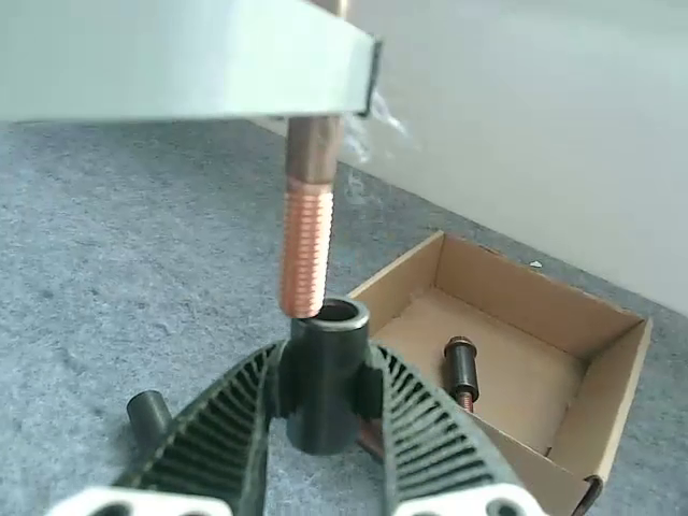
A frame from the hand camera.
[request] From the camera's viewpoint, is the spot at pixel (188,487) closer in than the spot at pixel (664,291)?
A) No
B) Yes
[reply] B)
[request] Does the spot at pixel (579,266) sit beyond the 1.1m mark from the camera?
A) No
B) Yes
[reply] A)
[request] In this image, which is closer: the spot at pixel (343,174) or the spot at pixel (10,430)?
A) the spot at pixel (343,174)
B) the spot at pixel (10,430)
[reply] B)
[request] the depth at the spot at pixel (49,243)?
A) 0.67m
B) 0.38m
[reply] B)
